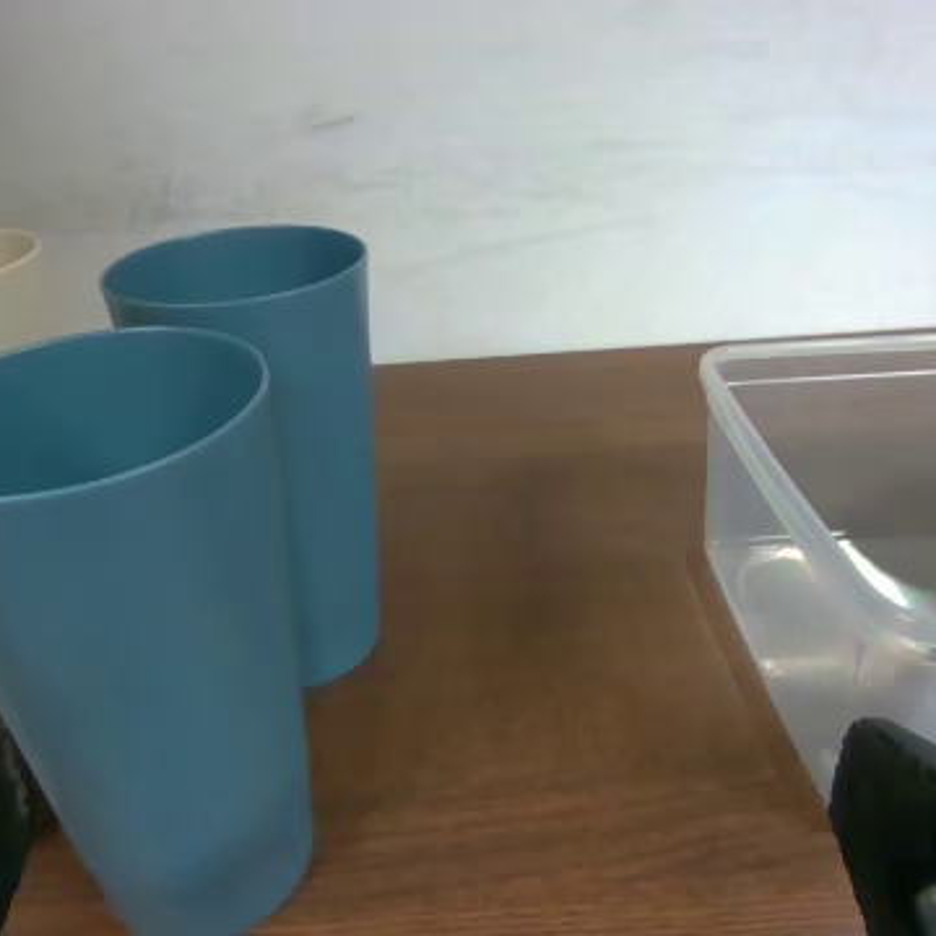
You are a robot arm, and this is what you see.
Q: lateral delta fingertips to the cup seen at column 300, row 321
(Unit: cm)
A: The sideways correction needed to align the end effector with the cup seen at column 300, row 321 is 4.4 cm to the left.
Q: need to line the fingers up with the container seen at column 872, row 430, which way, left or right?
A: Relative to my fingers, the container seen at column 872, row 430 is on my right.
Q: Would a 41 cm advance of the TCP along its approach vector fall short of the container seen at column 872, row 430? Reply YES or NO.
A: NO
Q: The cup seen at column 300, row 321 is how far from the camera (cm)?
A: The depth of the cup seen at column 300, row 321 is 27.2 cm.
